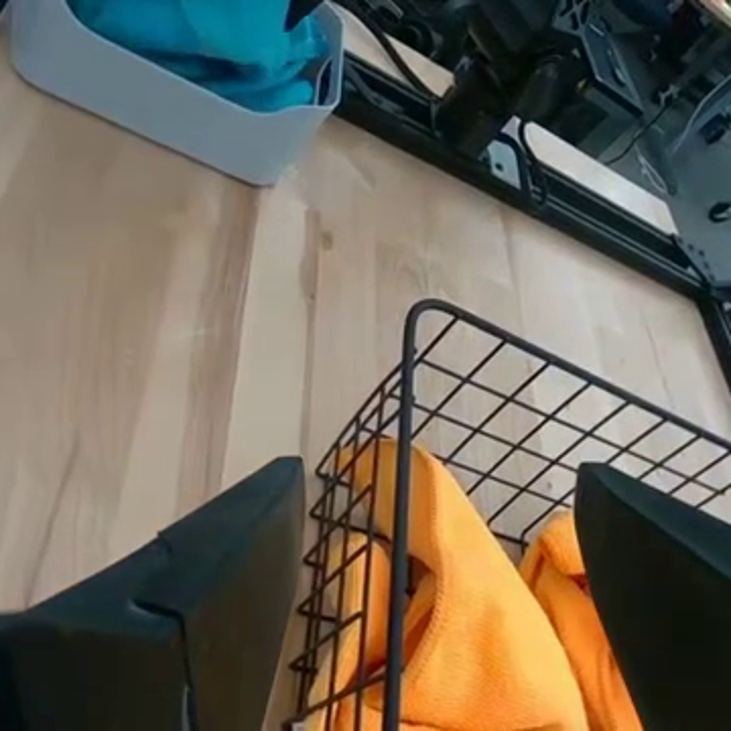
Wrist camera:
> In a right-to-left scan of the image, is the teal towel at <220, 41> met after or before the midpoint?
after
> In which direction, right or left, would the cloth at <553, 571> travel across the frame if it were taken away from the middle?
right
